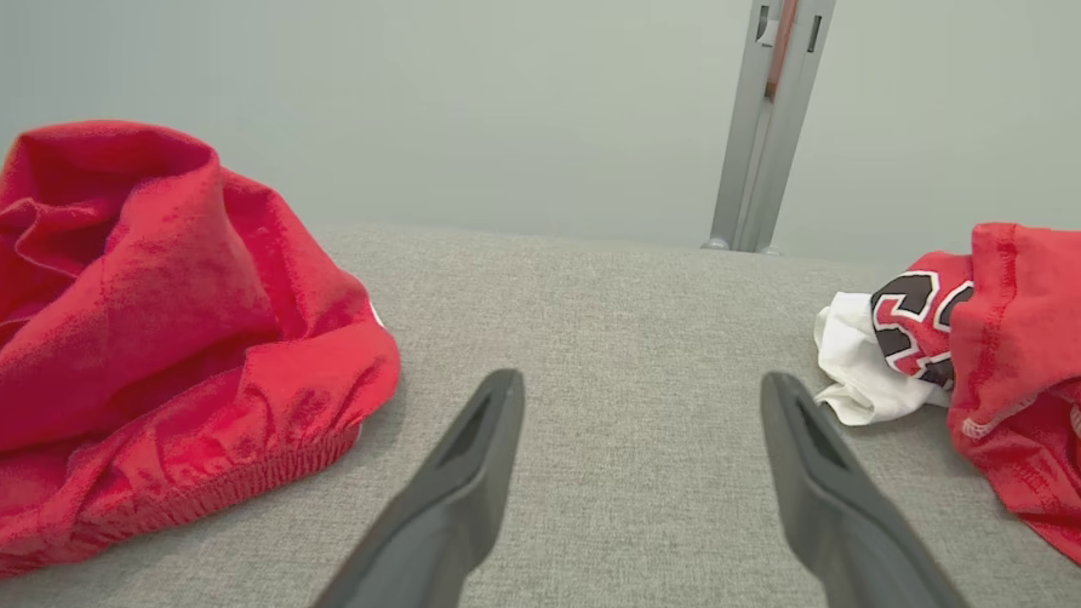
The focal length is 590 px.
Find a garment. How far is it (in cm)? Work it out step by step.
Pixel: (131, 363)
Opposite edges: (8, 156), (144, 532)
Span in pixels = sqrt((144 - 8)^2 + (532 - 156)^2) = 400 px
Actual span: about 12.2 cm
Depth = focal length * actual span / span in pixels = 590 * 12.2 / 400 = 18.0 cm
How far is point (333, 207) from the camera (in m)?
0.729
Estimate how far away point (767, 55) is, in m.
0.638
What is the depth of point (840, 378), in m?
0.278
